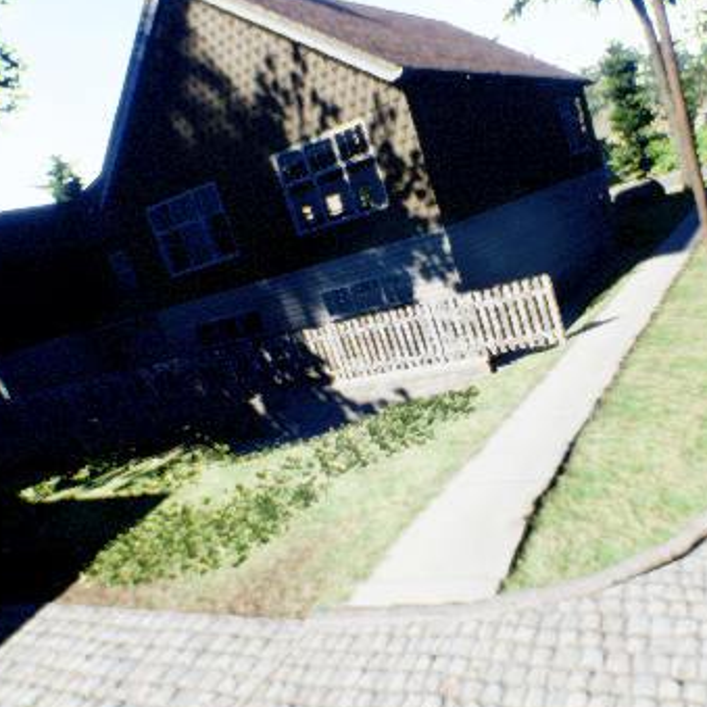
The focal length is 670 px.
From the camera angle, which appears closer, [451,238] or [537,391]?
[537,391]

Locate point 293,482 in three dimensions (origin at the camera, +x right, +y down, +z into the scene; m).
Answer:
(-0.78, 1.78, 9.50)

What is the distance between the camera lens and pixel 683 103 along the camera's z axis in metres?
11.8

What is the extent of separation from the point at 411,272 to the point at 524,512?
1015 centimetres

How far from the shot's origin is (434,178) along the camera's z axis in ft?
48.7

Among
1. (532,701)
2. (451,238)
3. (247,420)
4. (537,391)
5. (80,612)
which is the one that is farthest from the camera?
(247,420)

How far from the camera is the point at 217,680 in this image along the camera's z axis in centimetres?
553

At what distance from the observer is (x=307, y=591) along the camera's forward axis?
6.39 m

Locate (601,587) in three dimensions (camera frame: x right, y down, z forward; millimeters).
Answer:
(1815, 1690, 4693)

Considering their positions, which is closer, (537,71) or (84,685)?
(84,685)

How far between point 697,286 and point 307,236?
9314 millimetres

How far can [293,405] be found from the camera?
15.6 meters

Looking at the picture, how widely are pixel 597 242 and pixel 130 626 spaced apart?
21.7 metres

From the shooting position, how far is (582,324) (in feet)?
40.5

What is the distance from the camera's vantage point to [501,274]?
1688 centimetres

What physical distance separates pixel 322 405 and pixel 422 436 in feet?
19.4

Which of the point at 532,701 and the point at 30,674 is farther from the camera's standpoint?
the point at 30,674

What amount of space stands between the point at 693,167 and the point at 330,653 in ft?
36.6

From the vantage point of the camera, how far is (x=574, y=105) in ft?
85.9

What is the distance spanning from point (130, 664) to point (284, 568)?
1570 mm

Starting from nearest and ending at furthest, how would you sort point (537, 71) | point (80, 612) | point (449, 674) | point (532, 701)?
point (532, 701) → point (449, 674) → point (80, 612) → point (537, 71)

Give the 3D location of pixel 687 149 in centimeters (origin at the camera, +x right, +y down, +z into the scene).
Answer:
(639, -392, 1195)

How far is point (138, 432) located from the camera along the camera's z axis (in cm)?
1920
